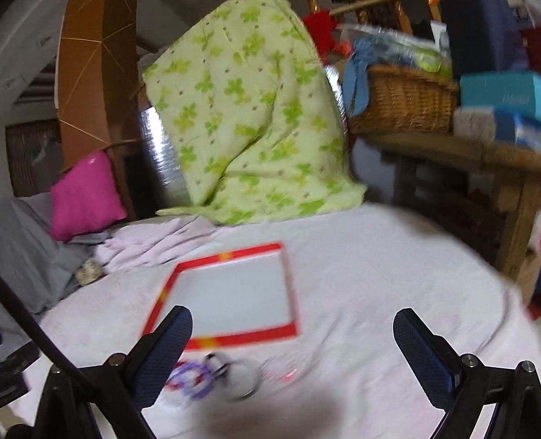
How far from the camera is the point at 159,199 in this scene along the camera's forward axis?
1.217 metres

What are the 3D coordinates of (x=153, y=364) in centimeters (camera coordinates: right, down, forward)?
(-4.3, 5.0, 6.8)

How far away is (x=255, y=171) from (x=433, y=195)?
0.747 meters

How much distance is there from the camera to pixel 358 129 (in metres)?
0.784

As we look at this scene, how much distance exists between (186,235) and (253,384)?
1.868ft

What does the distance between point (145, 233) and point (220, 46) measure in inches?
35.49

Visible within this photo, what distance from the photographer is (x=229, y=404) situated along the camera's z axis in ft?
0.754

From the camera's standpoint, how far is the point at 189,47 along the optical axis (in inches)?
37.54

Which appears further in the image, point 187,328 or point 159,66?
point 159,66

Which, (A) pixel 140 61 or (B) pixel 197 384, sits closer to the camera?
(B) pixel 197 384

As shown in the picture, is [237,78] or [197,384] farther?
[237,78]

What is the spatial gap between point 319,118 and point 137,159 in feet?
3.068

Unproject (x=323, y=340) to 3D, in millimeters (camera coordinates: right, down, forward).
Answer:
(72, 169, 303)

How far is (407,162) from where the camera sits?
1.030 metres

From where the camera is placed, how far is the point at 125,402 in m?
0.042

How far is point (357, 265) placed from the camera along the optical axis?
1.523ft

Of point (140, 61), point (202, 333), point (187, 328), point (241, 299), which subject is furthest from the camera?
point (140, 61)

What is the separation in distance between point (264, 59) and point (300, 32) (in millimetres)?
223

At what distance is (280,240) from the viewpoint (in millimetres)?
648

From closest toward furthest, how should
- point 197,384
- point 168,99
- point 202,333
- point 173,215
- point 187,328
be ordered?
point 187,328 < point 197,384 < point 202,333 < point 173,215 < point 168,99

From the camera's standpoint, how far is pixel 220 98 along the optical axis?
0.967 m

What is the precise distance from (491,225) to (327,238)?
546mm

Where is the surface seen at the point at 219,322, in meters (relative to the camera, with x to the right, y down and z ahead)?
(-0.087, 0.170, 0.374)
